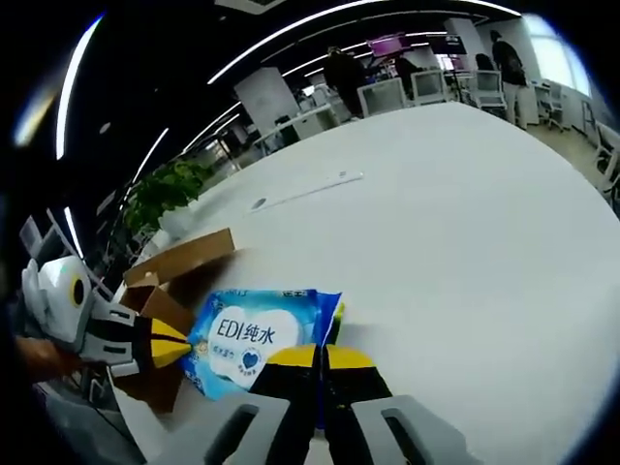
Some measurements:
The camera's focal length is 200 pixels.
Out of the point at (284, 321) and the point at (235, 250), which one is the farther away? the point at (235, 250)
Say which is more distant from the camera: the point at (357, 277) or the point at (394, 321). the point at (357, 277)
How far is the point at (244, 275) from me, looking through this camera? approx. 28.4 centimeters
Estimate the camera's range to the point at (246, 262). approx. 30.9 centimeters
Say the depth of the point at (163, 302). approx. 19.7 centimeters
